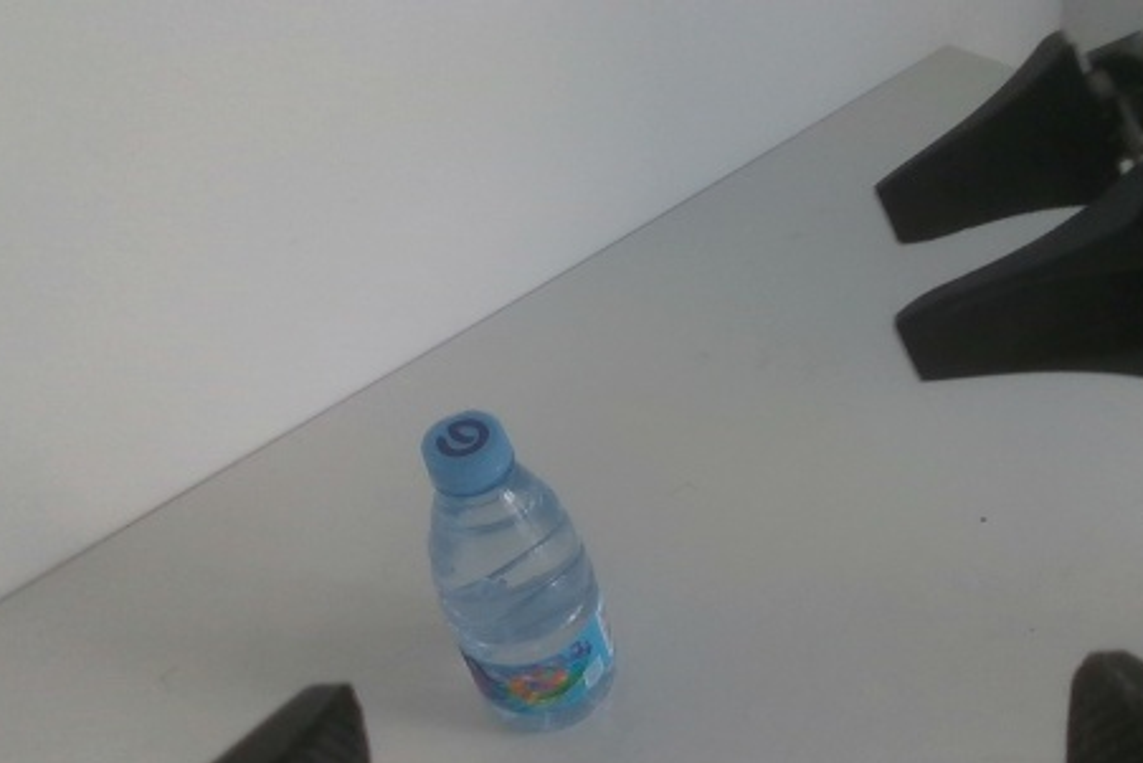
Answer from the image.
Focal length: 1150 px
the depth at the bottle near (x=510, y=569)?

Somewhere near 17.7 inches.

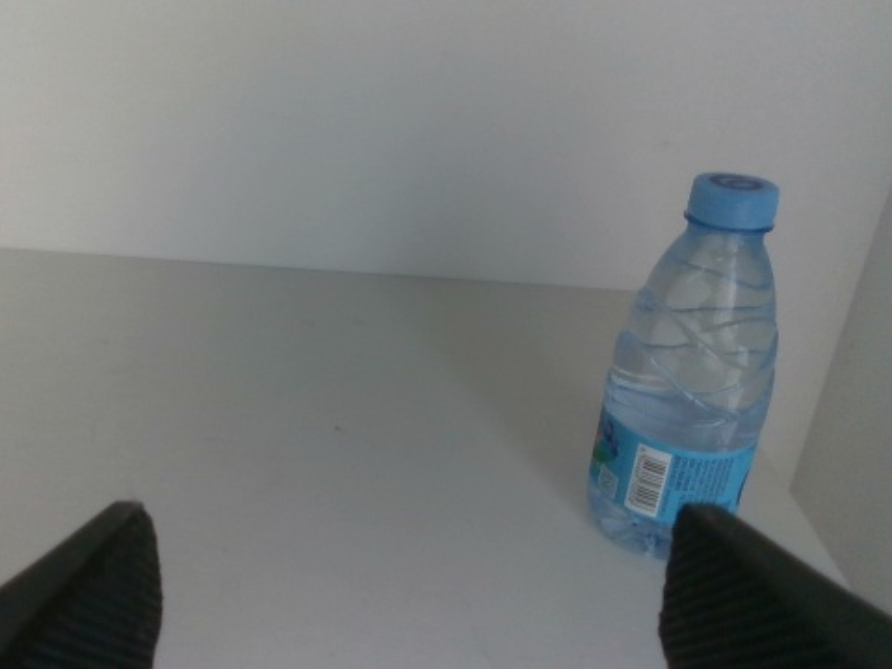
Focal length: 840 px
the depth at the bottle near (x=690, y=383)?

Somewhere near 13.2 inches.

